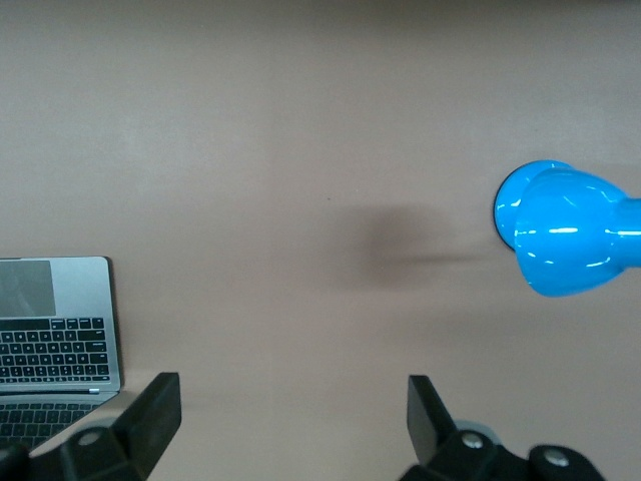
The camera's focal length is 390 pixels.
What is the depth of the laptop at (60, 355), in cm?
59.5
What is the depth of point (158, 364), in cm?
59.3
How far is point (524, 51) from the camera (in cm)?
54.0
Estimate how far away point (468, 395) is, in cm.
60.2
